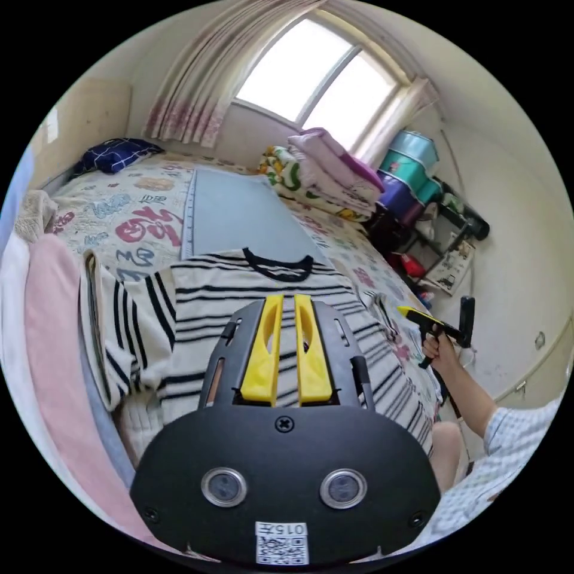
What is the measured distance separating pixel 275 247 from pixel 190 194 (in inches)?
18.20

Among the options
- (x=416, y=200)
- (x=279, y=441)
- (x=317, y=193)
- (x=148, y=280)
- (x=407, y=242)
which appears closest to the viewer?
(x=279, y=441)

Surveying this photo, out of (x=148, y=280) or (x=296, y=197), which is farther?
(x=296, y=197)

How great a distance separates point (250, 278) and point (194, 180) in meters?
0.735

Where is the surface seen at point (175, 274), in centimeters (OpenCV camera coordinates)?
(-25.1, -3.9, 31.8)

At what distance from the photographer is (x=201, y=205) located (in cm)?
54.1

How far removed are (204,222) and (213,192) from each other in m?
0.307

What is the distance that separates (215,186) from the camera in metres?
0.712

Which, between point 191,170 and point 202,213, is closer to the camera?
point 202,213

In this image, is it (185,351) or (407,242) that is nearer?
(185,351)

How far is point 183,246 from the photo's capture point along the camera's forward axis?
1.260ft

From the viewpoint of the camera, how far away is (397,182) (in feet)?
4.800

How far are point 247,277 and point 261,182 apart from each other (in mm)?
1070

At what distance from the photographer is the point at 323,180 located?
1025mm

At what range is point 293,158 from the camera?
0.943m

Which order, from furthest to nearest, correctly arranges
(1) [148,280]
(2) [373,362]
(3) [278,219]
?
(3) [278,219] → (2) [373,362] → (1) [148,280]

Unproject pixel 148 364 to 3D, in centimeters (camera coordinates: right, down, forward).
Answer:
(-23.4, 12.0, 20.3)

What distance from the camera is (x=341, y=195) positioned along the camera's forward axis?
3.818 ft

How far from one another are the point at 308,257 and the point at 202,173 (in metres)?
0.867

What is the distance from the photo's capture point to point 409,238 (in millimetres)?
2093

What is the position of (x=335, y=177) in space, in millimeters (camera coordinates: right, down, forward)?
(345, -866, 1062)

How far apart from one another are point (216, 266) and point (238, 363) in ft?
1.124

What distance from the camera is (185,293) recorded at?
0.303m
